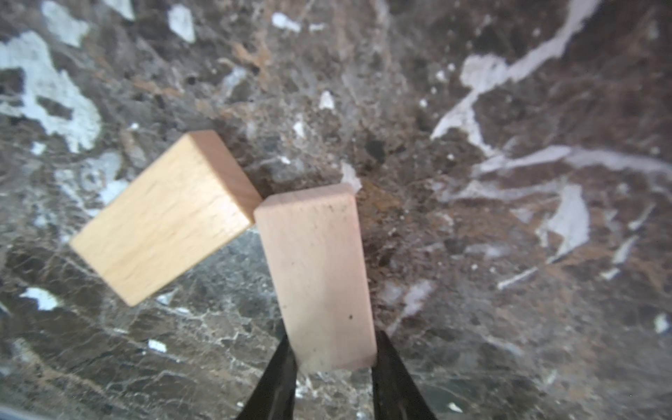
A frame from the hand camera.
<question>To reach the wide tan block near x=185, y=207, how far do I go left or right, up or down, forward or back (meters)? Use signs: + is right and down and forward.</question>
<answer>(-0.045, -0.057, +0.001)</answer>
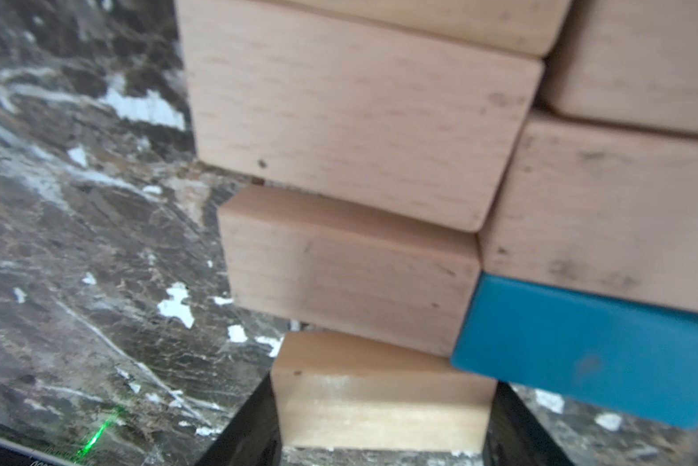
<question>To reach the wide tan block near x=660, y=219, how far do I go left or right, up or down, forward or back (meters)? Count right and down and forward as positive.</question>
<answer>(+0.048, -0.064, -0.017)</answer>
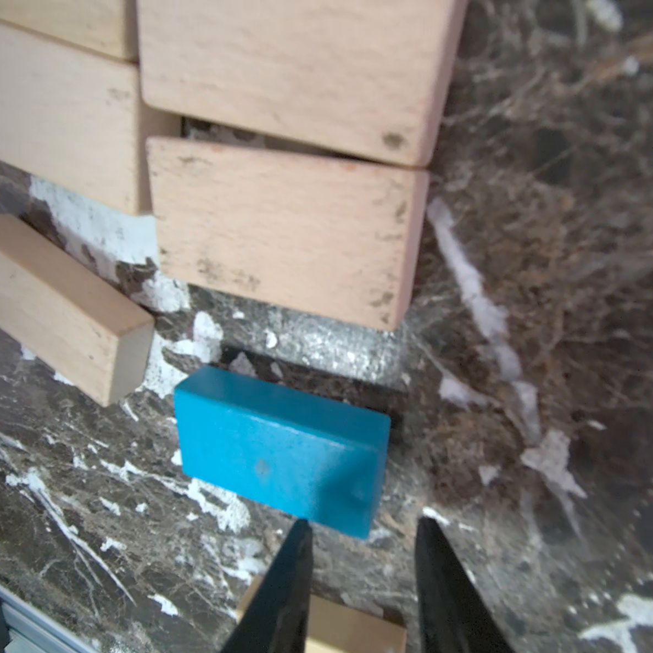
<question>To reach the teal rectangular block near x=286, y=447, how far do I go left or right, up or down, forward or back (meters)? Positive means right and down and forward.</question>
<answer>(-0.020, -0.019, +0.012)</answer>
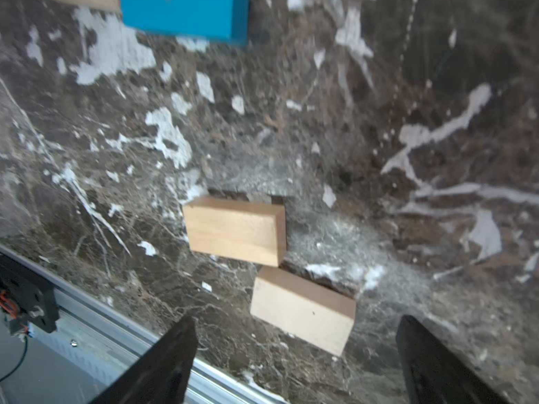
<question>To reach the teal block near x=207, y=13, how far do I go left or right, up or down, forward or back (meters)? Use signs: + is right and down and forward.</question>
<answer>(-0.039, -0.109, +0.060)</answer>
